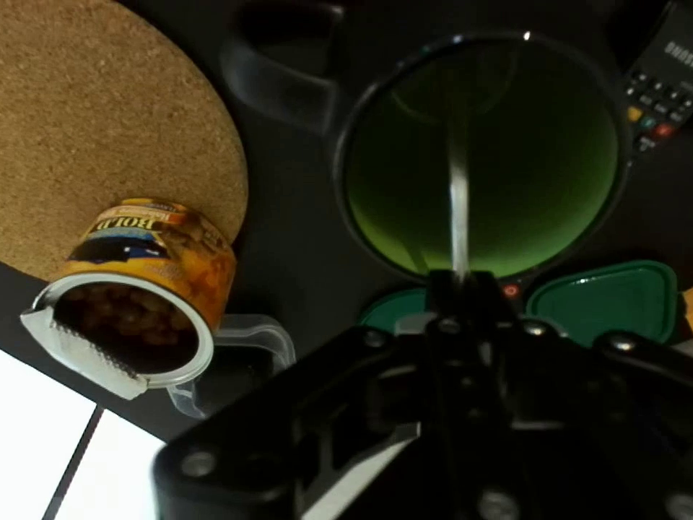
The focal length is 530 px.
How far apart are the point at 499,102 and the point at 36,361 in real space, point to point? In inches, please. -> About 14.9 in
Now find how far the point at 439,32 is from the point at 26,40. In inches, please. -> About 7.8 in
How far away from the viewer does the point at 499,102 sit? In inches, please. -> About 9.1 in
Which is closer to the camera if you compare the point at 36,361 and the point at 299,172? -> The point at 299,172
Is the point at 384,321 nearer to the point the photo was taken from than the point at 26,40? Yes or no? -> No
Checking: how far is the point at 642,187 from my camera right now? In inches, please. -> About 11.2 in
